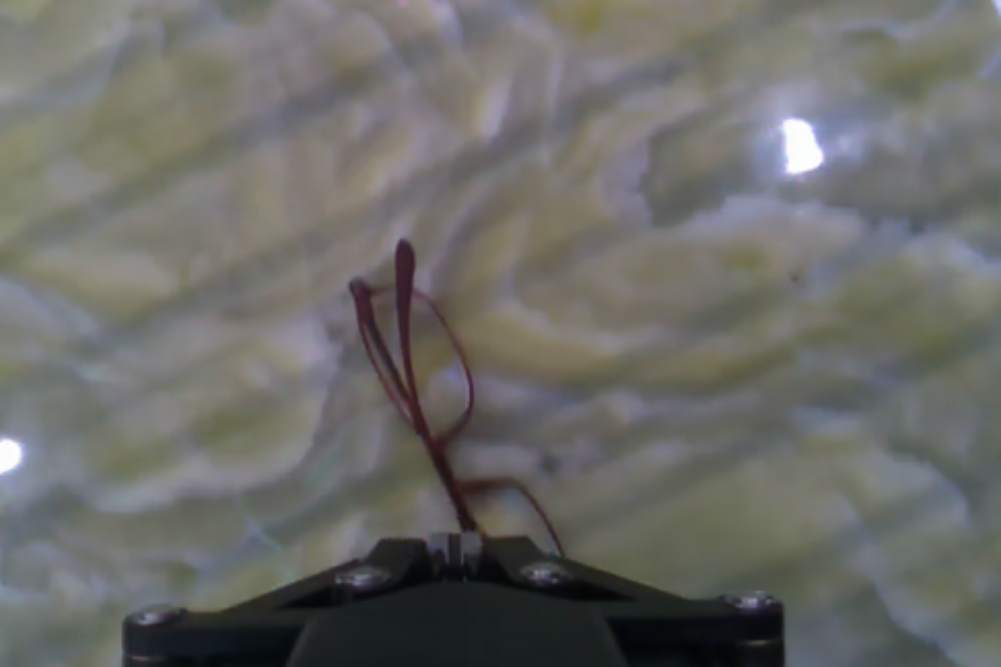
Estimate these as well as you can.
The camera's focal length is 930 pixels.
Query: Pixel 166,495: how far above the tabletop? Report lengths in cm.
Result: 0.0 cm
